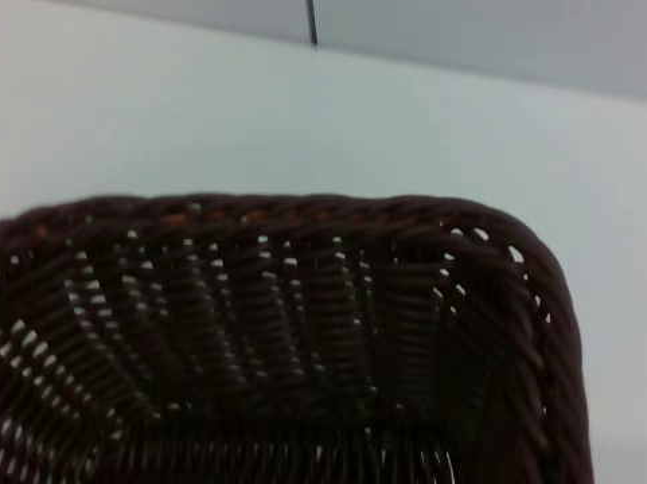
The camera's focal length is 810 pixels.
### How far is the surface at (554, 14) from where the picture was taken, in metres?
~0.374 m

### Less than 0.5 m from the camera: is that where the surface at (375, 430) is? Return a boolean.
true

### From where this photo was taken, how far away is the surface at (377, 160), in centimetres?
~39.9 cm

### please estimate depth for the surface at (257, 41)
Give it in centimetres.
~45.1 cm

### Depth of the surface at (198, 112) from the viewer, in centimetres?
~42.3 cm

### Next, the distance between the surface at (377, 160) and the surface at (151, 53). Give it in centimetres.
~14.8 cm

